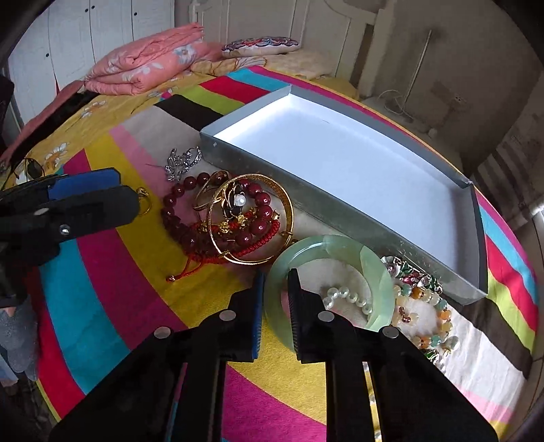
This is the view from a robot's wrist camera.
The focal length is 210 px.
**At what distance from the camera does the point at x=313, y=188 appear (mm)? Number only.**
140

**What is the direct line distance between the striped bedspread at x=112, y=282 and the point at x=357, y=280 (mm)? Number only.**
178

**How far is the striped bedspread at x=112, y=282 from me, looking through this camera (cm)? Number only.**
11.6

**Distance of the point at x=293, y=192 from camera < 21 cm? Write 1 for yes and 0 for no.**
1

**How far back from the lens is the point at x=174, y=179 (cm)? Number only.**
17.0

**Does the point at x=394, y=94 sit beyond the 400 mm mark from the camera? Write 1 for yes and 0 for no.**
1

